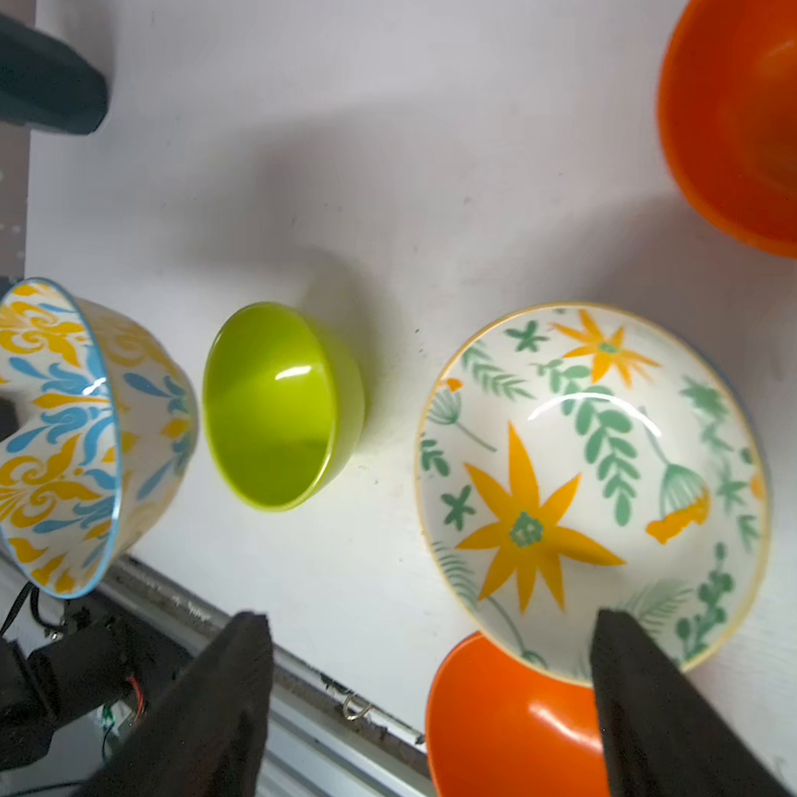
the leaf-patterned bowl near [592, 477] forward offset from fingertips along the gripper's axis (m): 0.11
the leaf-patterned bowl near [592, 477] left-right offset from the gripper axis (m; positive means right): +0.07
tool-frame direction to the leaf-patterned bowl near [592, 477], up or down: down
